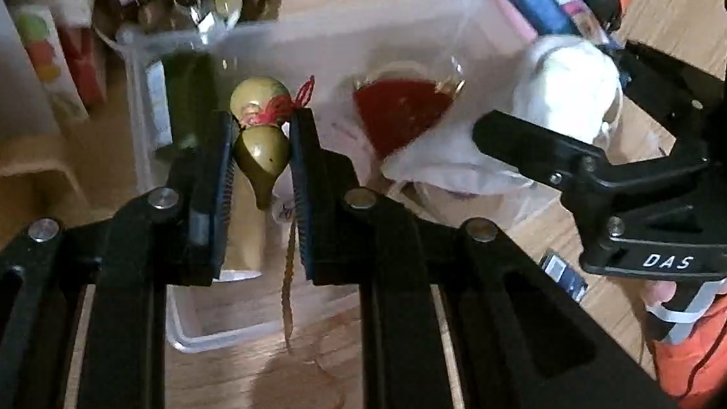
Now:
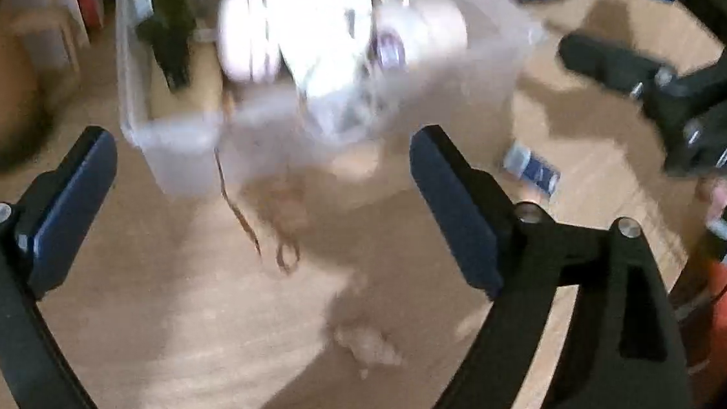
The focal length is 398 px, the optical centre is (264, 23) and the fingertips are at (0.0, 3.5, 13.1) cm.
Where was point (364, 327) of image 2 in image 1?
out of view
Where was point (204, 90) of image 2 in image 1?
[244, 228]
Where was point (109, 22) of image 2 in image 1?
[115, 96]
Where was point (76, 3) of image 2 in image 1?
[73, 85]
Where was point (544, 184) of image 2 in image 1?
[575, 292]
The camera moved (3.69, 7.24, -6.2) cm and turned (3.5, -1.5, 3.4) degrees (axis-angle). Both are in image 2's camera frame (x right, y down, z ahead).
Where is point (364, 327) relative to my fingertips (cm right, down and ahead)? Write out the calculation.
Same point in image 1: out of view, so can't triangulate
Depth by eye ≈ 14.9 cm
Right of the camera ≈ 4.9 cm
Down from the camera ≈ 15.0 cm
Offset = (right, down, depth) - fingertips = (4.9, 15.0, 14.9) - (0.0, 3.5, 13.1) = (4.9, 11.5, 1.8) cm
Would the fingertips close on that exact spot? no
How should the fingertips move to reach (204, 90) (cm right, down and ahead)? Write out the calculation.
Same point in image 1: (244, 228)
Lens distortion: too large to triangulate
Depth by eye ≈ 23.9 cm
Right of the camera = (x - centre x) * depth / focal length = (204 - 264) * 23.9 / 398 = -3.6 cm
Down from the camera = (y - centre y) * depth / focal length = (90 - 23) * 23.9 / 398 = 4.0 cm
Offset = (right, down, depth) - fingertips = (-3.6, 4.0, 23.9) - (0.0, 3.5, 13.1) = (-3.6, 0.5, 10.8) cm
Would the fingertips close on that exact spot? no
